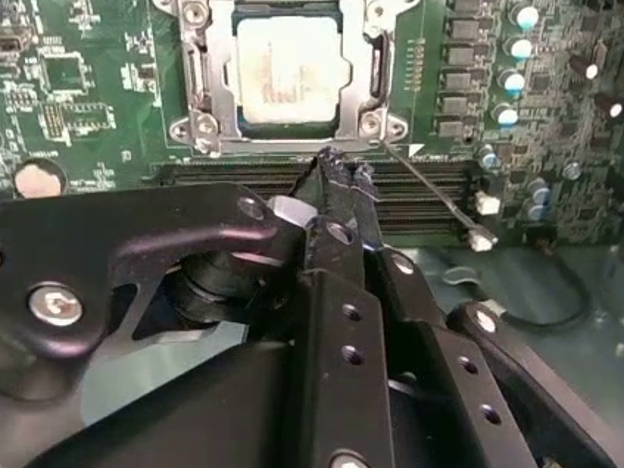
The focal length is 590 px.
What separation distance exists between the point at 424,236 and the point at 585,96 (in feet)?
0.303

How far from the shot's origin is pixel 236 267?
0.107 meters

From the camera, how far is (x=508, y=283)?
271mm

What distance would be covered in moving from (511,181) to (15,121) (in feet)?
0.728

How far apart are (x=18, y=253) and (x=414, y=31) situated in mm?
194

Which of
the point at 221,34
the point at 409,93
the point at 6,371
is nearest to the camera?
the point at 6,371

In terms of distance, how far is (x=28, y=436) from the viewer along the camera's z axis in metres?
0.064

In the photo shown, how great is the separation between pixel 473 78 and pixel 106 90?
5.97 inches

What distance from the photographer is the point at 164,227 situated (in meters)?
0.093

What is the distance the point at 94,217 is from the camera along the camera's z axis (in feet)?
0.283

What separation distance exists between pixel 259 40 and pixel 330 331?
165 mm

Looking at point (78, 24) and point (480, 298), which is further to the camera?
point (480, 298)

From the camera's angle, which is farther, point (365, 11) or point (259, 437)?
point (365, 11)

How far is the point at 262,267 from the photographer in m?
0.110

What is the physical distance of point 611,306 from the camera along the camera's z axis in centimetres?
24.7

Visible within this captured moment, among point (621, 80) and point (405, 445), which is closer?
point (405, 445)

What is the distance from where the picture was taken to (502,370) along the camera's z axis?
0.355 feet

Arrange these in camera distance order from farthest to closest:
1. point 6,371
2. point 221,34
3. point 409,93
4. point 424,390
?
point 409,93
point 221,34
point 424,390
point 6,371

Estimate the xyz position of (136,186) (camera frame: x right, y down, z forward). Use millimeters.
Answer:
(-81, -22, 265)

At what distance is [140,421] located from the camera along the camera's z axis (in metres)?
0.065

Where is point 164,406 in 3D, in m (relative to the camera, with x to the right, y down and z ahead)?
(-0.017, 0.020, 0.068)

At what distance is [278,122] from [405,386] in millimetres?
168

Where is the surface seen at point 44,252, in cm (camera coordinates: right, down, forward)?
(-3.5, 0.2, 7.5)
